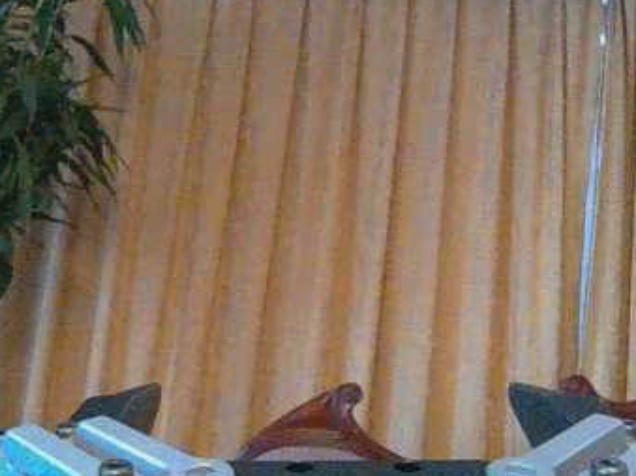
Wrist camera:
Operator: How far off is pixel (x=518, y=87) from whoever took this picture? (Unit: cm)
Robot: It's roughly 246.5 cm from the lens.
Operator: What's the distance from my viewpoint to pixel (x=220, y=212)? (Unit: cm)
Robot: I'd say 245.5 cm.
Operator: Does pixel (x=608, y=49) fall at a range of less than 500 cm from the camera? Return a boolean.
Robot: True
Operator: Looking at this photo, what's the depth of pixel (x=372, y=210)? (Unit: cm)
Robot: 242.2 cm.
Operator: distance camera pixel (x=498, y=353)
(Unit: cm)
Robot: The camera is 235.5 cm from pixel (x=498, y=353).
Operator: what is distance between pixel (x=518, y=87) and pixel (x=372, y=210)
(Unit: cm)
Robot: Approximately 64.3 cm.
